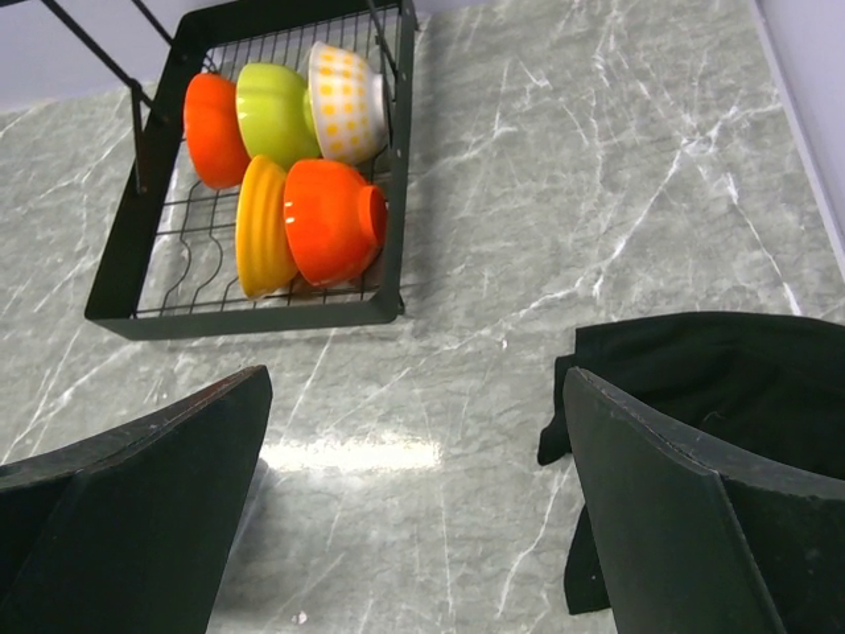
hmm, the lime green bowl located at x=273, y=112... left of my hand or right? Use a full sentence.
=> Relative to the end effector, the lime green bowl located at x=273, y=112 falls on the left.
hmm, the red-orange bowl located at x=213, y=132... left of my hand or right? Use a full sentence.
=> Relative to the end effector, the red-orange bowl located at x=213, y=132 falls on the left.
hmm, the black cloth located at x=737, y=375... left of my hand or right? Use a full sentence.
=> Relative to the end effector, the black cloth located at x=737, y=375 falls on the right.
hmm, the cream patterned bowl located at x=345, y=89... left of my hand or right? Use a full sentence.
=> Relative to the end effector, the cream patterned bowl located at x=345, y=89 falls on the left.
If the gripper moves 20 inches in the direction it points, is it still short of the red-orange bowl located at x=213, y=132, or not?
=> no
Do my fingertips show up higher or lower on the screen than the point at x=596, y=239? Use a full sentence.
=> In the picture, the fingertips appear lower than the point at x=596, y=239.
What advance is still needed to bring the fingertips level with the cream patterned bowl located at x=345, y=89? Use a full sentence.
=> The axial distance from the jaws to the cream patterned bowl located at x=345, y=89 is 35.1 centimeters.
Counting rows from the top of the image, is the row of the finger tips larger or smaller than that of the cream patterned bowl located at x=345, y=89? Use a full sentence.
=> The row number is larger for the finger tips.
